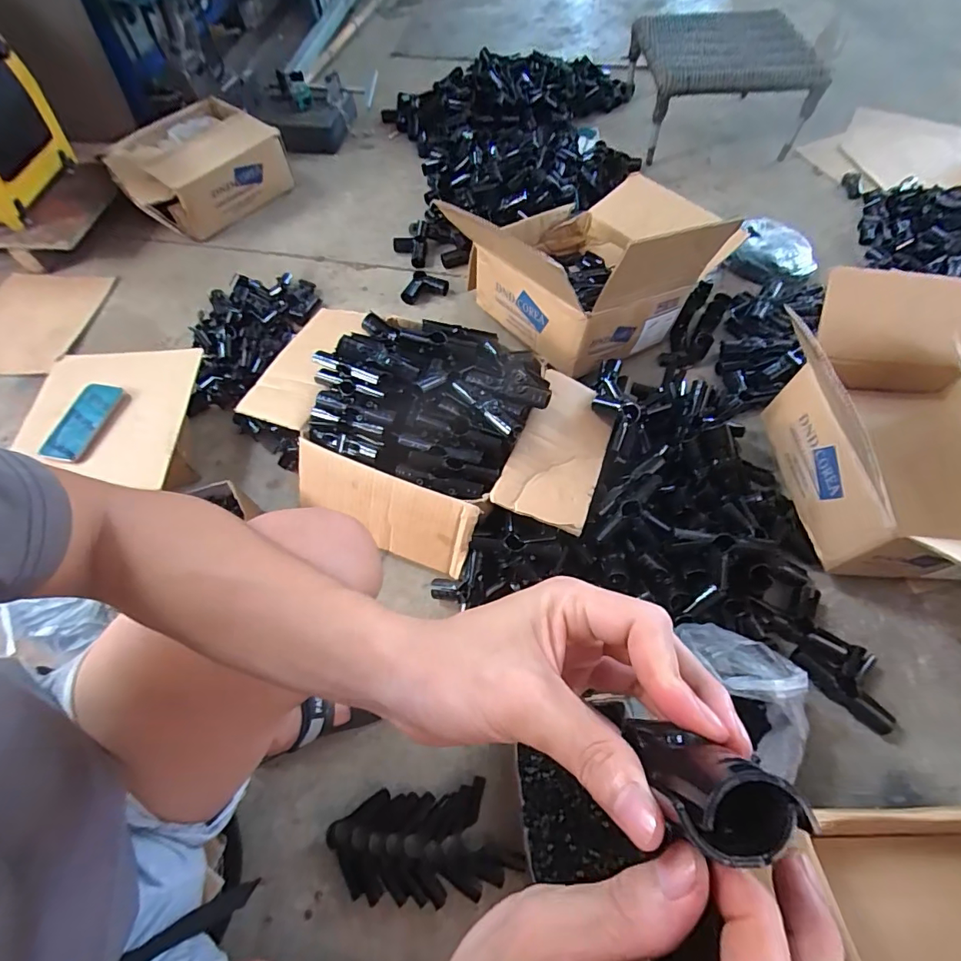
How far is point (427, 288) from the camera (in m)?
1.072
